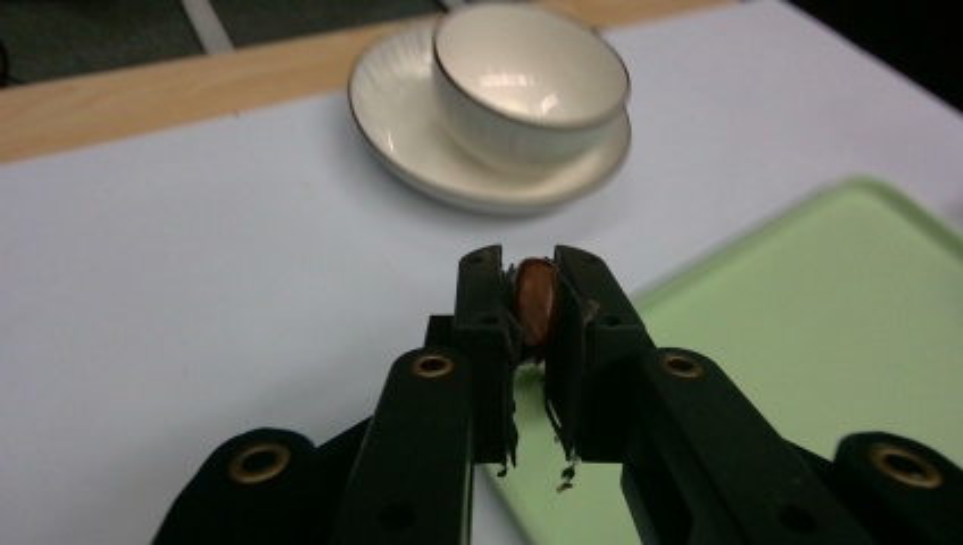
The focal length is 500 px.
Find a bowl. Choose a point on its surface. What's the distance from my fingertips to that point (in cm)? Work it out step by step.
Where the fingertips would meet: at (523, 305), depth: about 11.4 cm
Bowl: at (530, 76), depth: about 31.1 cm
Forward = object depth - fingertip depth = 31.1 - 11.4 = 19.7 cm
Right of the fingertips: about 2.1 cm
Down from the fingertips: about -13.2 cm
Total distance = sqrt(forward^2 + right^2 + down^2) = sqrt(19.7^2 + 2.1^2 + (-13.2)^2) = 23.8 cm
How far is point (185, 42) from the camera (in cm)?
135.0
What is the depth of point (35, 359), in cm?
21.1
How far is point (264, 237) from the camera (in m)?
0.27
